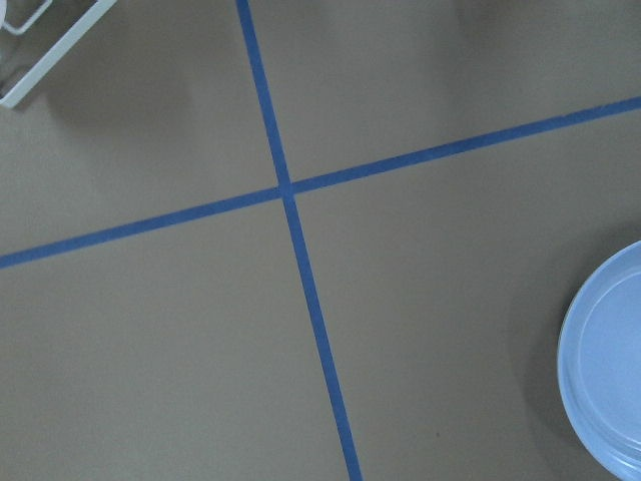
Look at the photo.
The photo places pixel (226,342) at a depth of 36.8 cm.
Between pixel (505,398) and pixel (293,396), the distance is 16.7 cm.
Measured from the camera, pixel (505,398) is 36.9 cm away.
